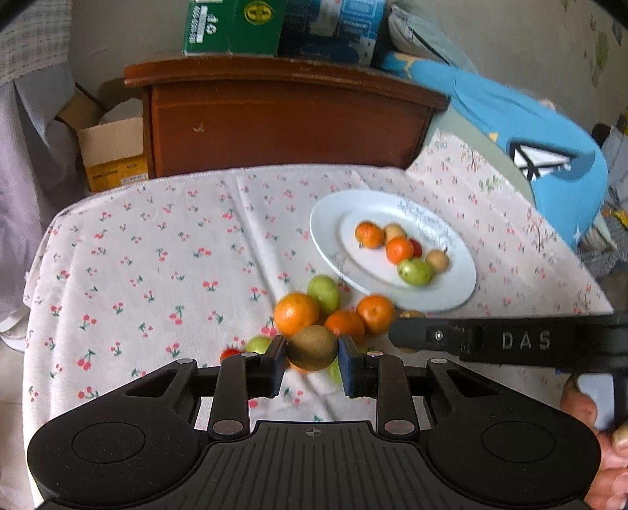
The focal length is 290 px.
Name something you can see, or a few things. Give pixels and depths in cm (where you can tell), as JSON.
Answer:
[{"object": "blue cushion", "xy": [549, 152], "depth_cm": 27.5}, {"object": "open cardboard box", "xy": [112, 151], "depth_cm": 38.3}, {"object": "blue box", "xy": [333, 28], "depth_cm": 44.6}, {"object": "wall", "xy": [510, 47]}, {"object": "green carton", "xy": [231, 25], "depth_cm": 23.6}, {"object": "dark brown wooden cabinet", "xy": [282, 117], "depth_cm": 35.9}]

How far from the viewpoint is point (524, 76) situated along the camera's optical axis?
0.804 m

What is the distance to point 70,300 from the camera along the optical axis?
196mm

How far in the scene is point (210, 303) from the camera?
0.235 metres

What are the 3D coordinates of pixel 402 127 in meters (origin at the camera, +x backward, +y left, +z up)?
(-0.439, -0.148, 0.244)

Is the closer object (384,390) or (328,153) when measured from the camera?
(384,390)

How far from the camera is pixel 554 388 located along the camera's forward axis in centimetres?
21.8

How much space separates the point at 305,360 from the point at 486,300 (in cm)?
26.1

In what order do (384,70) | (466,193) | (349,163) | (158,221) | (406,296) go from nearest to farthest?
(406,296) → (158,221) → (466,193) → (349,163) → (384,70)

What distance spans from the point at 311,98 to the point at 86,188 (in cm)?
44.1

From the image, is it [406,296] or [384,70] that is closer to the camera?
[406,296]

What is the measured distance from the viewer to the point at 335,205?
1.155 ft

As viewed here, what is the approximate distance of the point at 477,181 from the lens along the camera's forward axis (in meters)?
0.392

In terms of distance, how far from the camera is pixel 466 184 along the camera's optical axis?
410mm

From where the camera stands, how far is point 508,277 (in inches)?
13.35

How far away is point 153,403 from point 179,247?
23.7cm

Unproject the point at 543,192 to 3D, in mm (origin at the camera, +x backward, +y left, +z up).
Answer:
(-296, -309, 107)

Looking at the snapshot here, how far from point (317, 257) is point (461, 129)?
34.6 cm
